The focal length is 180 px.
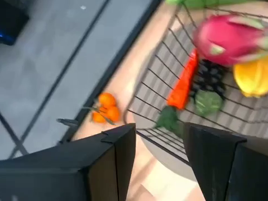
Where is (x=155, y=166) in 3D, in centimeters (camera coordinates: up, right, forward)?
(-15.2, 5.0, 41.5)

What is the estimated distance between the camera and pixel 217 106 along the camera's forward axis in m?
0.37

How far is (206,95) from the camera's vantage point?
1.229 ft

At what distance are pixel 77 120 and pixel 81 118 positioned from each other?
0.57 inches

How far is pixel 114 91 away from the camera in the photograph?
1.718 ft

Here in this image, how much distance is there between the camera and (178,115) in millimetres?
423

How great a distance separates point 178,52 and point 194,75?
8.9cm

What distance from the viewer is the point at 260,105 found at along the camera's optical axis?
0.36m

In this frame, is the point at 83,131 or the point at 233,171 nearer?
the point at 233,171

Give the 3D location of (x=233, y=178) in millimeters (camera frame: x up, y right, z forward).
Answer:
(-28, 35, 61)

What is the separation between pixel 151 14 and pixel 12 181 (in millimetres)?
574

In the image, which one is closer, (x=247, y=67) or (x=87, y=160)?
(x=87, y=160)

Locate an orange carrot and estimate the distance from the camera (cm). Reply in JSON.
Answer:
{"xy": [181, 84], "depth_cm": 41.1}

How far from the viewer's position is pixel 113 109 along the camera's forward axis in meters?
0.49

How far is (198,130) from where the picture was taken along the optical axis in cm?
8.6

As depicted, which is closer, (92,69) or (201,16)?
(201,16)

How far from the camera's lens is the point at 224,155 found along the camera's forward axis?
0.07m

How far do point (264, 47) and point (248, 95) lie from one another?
0.10 metres
